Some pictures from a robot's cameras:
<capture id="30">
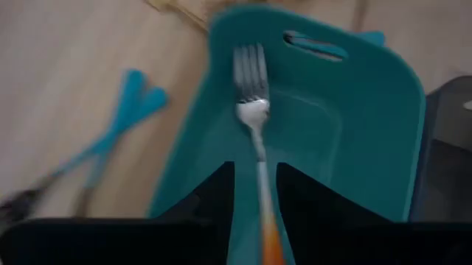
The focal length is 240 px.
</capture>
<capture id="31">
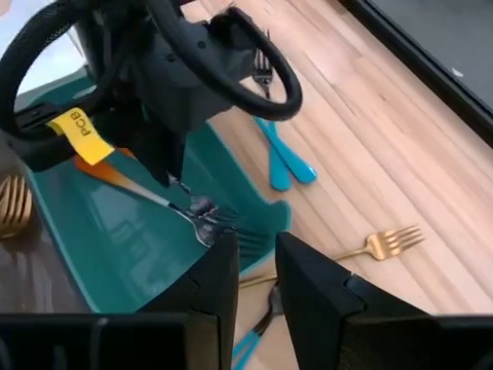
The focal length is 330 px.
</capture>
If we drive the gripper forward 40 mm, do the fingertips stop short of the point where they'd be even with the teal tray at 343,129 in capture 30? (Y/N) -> Y.
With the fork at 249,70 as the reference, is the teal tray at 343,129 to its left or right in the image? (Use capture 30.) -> Right.
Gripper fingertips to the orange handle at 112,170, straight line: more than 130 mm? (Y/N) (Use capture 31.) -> Y.
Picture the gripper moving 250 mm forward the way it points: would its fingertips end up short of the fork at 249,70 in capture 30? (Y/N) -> N.
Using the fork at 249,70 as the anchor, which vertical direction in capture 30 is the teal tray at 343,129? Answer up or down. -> Down.
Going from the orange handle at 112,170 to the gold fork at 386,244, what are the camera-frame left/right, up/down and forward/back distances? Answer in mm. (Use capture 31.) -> 257 mm to the right, 69 mm down and 9 mm back.
